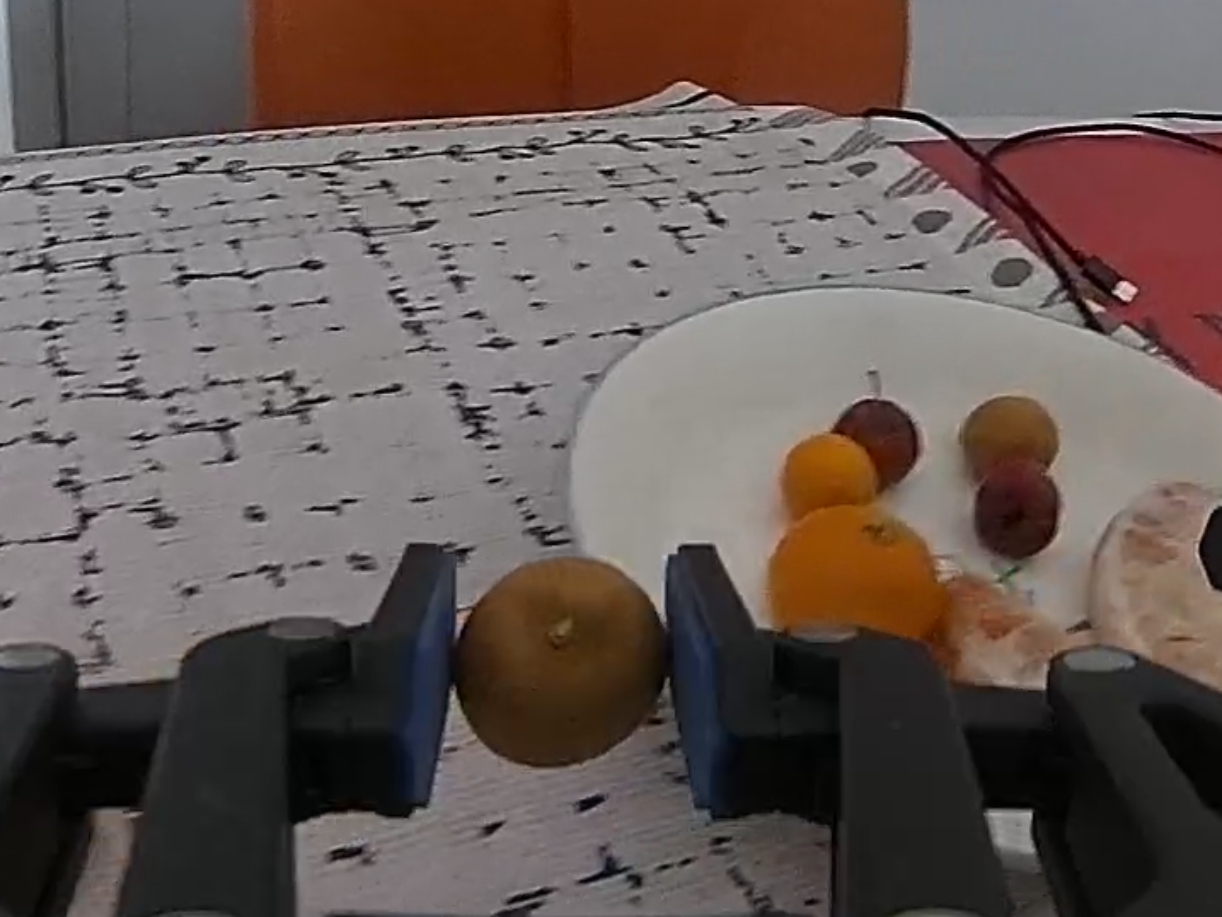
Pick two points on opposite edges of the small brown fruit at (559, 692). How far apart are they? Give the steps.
True size ≈ 2.2 cm
Edge pixels: (559, 556), (559, 767)
Size in the image = 767 - 556 = 211 px
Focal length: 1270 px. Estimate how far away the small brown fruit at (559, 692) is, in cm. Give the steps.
Depth = focal length × true size / size in the image = 1270 × 2.2 / 211 = 13.2 cm
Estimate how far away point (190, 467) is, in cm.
31.0
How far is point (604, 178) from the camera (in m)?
0.51
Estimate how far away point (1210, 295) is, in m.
0.49
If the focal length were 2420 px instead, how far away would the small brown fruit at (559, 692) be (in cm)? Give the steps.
Depth = focal length × true size / size in the image = 2420 × 2.2 / 211 = 25.2 cm
